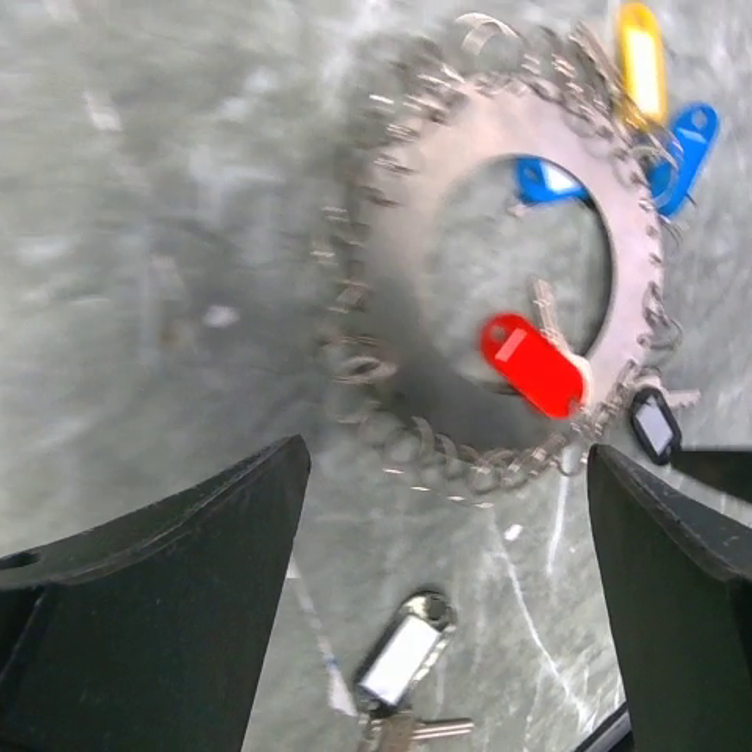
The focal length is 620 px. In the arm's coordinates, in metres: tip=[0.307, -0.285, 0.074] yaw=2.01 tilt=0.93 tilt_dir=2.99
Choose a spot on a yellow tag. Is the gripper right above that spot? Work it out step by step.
Yellow tag: pixel (641, 57)
Spot straight below the gripper: (339, 411)
Error right in the image: about 0.128 m
Error up in the image: about 0.132 m
Image right, in the arm's axes = (cos(yaw), sin(yaw)) = (cos(2.01), sin(2.01)) = (-0.425, 0.905)
Image up, in the arm's axes = (-sin(yaw), cos(yaw)) = (-0.905, -0.425)
Move = error right * image right + error up * image up = 0.128 * (-0.425, 0.905) + 0.132 * (-0.905, -0.425) = (-0.174, 0.060) m
Goal = tip + move = (0.307, -0.285) + (-0.174, 0.060) = (0.133, -0.225) m
Distance to move = sqrt((-0.174)^2 + 0.060^2) = 0.184 m
Lined up (within 0.02 m)? 0.184 >= 0.02, so no
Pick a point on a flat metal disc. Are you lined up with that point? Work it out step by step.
Flat metal disc: pixel (392, 298)
Spot straight below the gripper: (339, 411)
Error right in the image: about 0.019 m
Error up in the image: about 0.036 m
Image right, in the arm's axes = (cos(yaw), sin(yaw)) = (cos(2.01), sin(2.01)) = (-0.425, 0.905)
Image up, in the arm's axes = (-sin(yaw), cos(yaw)) = (-0.905, -0.425)
Move = error right * image right + error up * image up = 0.019 * (-0.425, 0.905) + 0.036 * (-0.905, -0.425) = (-0.041, 0.002) m
Goal = tip + move = (0.307, -0.285) + (-0.041, 0.002) = (0.266, -0.283) m
Distance to move = sqrt((-0.041)^2 + 0.002^2) = 0.041 m
Lined up (within 0.02 m)? 0.041 >= 0.02, so no
